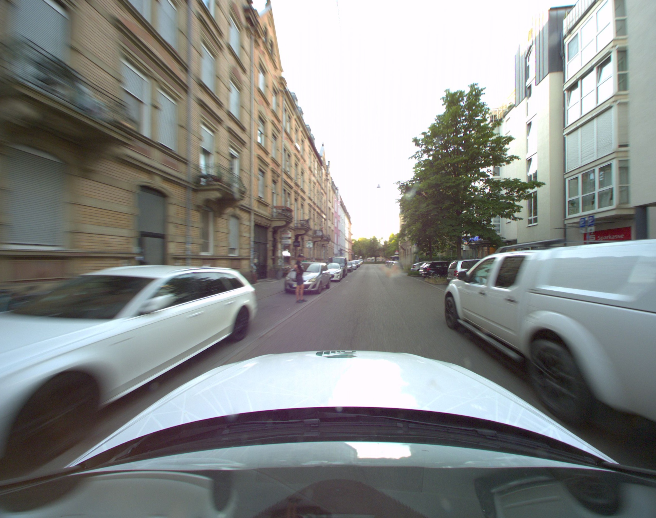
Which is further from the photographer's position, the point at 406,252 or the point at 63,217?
the point at 406,252

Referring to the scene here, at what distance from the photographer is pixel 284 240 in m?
19.7

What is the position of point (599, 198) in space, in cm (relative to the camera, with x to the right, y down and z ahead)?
(1426, -312, 1310)

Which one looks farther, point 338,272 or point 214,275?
point 338,272

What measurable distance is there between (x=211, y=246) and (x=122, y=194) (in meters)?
4.34

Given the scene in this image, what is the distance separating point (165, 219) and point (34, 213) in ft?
11.9

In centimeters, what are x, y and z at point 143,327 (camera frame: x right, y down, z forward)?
(-206, 75, 268)

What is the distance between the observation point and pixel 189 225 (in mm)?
9565

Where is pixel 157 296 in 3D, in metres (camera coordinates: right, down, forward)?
(-2.07, 0.45, 2.90)

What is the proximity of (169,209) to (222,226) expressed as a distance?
3.15 m

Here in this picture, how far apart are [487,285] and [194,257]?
9976 millimetres

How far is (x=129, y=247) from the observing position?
23.8 ft

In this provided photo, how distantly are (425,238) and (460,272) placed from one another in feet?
73.0

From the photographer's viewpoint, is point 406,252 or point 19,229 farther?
point 406,252

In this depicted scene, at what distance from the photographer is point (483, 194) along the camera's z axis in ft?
49.0

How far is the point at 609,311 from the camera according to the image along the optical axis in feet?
6.54

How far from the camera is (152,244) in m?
8.67

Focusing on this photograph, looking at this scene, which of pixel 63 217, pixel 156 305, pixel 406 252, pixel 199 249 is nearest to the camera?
pixel 156 305

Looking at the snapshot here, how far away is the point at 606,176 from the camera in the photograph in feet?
42.3

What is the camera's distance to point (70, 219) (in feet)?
19.4

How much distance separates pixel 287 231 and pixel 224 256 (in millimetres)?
8142

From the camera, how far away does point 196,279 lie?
3.77 m

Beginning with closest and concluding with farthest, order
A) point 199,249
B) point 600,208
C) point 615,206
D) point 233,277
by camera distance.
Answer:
point 233,277, point 199,249, point 615,206, point 600,208
